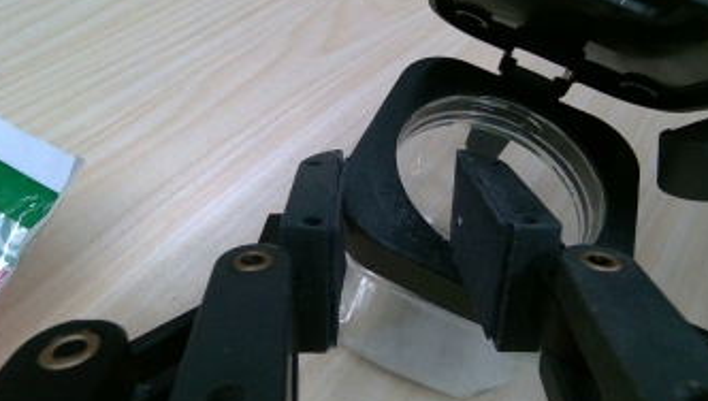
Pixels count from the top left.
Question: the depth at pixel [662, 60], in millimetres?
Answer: Approximately 110 millimetres

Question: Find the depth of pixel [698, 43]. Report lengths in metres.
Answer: Approximately 0.098 metres

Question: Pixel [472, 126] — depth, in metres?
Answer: Approximately 0.147 metres

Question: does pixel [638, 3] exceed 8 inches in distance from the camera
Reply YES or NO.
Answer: NO

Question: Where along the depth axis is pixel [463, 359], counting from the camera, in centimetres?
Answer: Approximately 17.1 centimetres

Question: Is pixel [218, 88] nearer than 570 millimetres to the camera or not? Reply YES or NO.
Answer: YES

